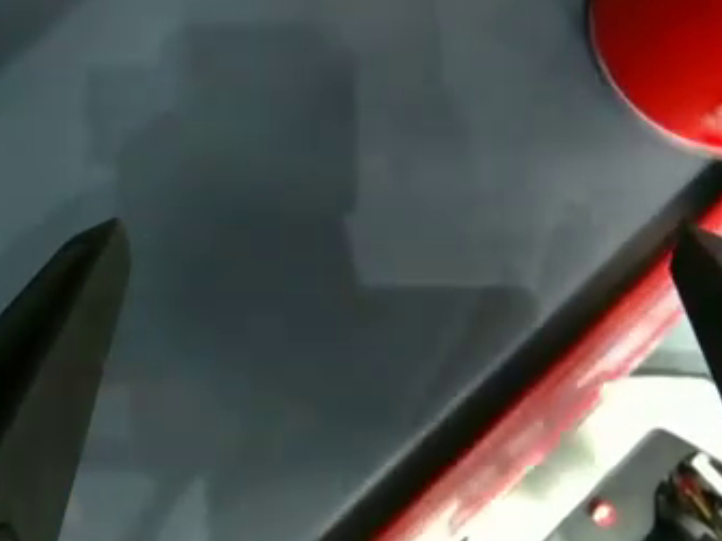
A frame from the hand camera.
1. Need the farther of the surface at (26,341) and the surface at (171,169) from the camera.
The surface at (171,169)
2. Give me the depth of the surface at (462,361).
16.8 cm
3. Would the surface at (436,283) be more than 30 cm from the camera in this shot?
No
4. How far from the camera would you say the surface at (477,462) is?
16.6 cm
